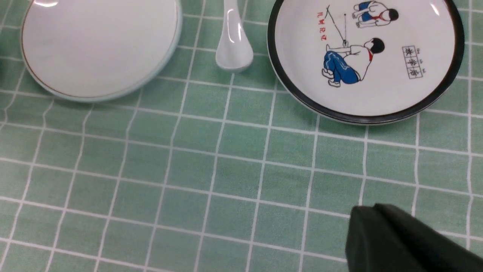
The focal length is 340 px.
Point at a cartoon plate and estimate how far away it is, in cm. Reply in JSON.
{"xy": [366, 56], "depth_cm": 35.6}
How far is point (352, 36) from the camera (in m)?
0.363
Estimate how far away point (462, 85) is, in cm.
34.5
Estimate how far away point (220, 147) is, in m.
0.347
